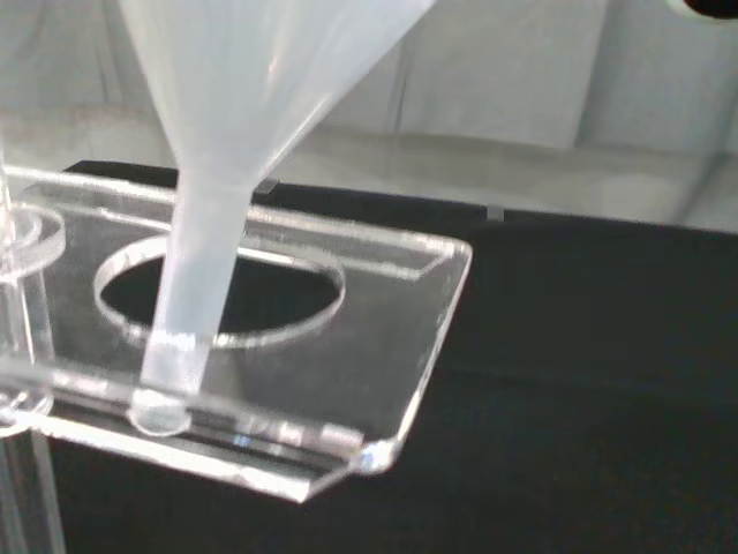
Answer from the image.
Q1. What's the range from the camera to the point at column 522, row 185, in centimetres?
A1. Maybe 106.7cm.

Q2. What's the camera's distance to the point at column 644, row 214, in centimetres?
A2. It's 108.9cm away.

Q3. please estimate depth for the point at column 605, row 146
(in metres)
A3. Looks like 1.008m.

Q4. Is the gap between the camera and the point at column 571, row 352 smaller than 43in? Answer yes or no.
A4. Yes.

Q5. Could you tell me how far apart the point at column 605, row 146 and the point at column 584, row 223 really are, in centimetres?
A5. ~34.0cm

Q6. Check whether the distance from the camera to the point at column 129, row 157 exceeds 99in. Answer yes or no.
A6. No.

